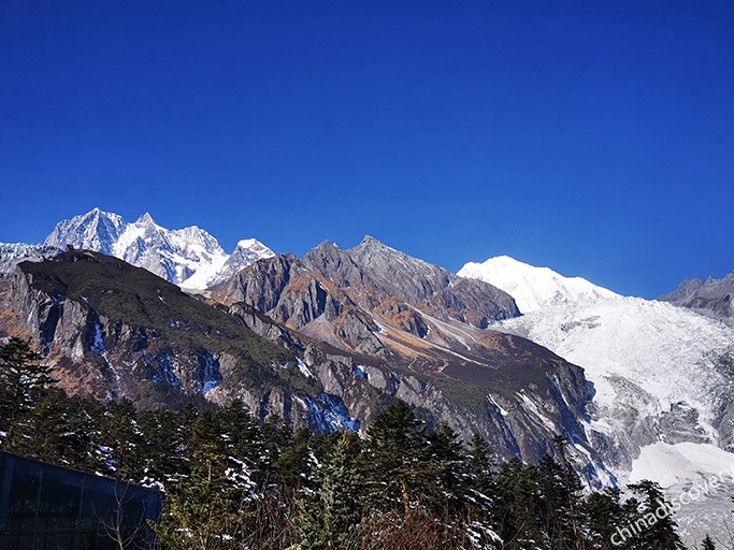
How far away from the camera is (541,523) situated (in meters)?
59.7

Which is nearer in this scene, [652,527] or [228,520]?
[228,520]

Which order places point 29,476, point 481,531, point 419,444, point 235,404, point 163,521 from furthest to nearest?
point 235,404
point 419,444
point 481,531
point 163,521
point 29,476

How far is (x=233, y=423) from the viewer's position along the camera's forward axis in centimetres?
4992

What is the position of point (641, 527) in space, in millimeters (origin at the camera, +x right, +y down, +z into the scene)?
(24738, 22882, 57718)

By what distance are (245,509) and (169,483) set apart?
27.3 metres

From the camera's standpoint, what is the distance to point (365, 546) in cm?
1687

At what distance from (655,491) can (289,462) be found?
109 ft

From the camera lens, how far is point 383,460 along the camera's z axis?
4084 centimetres

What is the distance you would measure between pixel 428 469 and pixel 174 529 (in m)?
21.6

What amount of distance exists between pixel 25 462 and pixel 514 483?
5191 cm

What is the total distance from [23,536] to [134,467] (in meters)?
36.7

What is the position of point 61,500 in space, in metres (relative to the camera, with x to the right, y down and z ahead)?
(-9.72, 7.18, 20.28)

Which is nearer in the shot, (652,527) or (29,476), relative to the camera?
(29,476)

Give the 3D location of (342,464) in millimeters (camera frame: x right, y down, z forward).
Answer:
(-815, 6257, 21009)

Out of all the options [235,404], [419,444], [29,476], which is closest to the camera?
[29,476]

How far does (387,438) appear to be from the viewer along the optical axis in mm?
43594

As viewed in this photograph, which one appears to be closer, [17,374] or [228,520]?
[228,520]

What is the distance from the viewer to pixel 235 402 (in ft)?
185

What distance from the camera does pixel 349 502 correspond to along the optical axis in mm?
19681

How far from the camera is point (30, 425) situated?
47637 millimetres

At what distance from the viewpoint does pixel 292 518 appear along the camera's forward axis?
1911cm

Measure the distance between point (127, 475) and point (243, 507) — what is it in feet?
73.5
